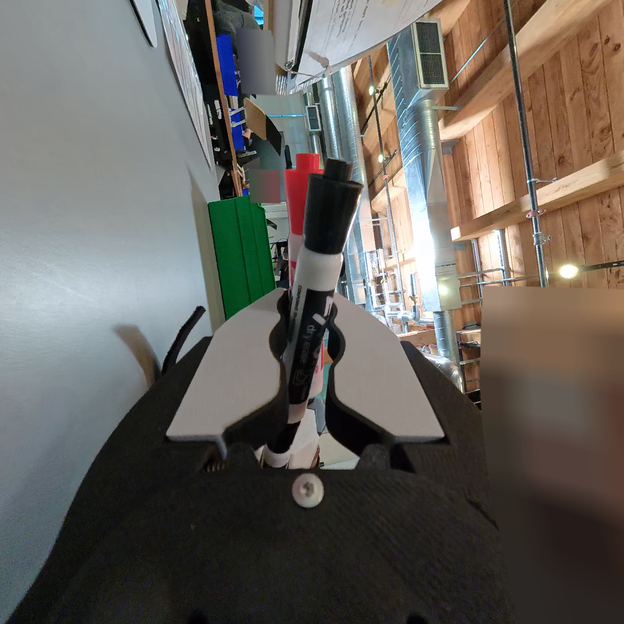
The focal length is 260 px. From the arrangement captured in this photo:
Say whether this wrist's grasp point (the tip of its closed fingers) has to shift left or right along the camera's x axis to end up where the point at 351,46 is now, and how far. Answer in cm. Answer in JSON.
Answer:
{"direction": "right", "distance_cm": 5.2}

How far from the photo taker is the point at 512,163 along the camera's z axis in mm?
2643

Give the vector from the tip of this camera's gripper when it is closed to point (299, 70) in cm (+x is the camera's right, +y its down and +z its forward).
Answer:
(-1.3, -28.3, 17.2)

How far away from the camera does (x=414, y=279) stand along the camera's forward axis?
127.15 inches

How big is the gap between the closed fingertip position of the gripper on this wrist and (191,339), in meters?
0.163

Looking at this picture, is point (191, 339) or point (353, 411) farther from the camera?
point (191, 339)

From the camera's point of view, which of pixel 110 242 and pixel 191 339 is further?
pixel 191 339

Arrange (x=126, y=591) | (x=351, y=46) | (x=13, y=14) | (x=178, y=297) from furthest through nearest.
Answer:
(x=351, y=46) → (x=178, y=297) → (x=13, y=14) → (x=126, y=591)

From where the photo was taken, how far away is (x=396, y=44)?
2.777m

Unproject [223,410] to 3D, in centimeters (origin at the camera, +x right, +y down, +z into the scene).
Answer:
(-2.3, 2.6, 6.9)

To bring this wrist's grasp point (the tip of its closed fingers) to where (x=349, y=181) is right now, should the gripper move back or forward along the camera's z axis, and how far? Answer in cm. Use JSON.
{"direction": "back", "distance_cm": 6.1}

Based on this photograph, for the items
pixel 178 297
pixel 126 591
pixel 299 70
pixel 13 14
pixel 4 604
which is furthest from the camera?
pixel 299 70

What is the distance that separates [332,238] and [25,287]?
0.100 metres

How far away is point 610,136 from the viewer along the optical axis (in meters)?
1.915

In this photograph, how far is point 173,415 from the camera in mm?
68

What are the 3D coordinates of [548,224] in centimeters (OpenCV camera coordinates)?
(216.7, -80.2, 239.7)

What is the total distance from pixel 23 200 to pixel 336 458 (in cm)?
394.0

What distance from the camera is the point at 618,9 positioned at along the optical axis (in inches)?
70.24

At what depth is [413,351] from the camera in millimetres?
89

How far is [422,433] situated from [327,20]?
39.6 cm

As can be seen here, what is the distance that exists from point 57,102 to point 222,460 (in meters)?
0.160

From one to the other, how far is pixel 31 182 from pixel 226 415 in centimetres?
10.8

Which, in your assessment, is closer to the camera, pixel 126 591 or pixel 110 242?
pixel 126 591

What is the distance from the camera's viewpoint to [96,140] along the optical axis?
0.453ft

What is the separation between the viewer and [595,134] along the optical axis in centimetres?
199.0

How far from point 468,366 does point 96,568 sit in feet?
12.652

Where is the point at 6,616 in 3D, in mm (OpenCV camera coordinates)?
(-75, 75, 64)
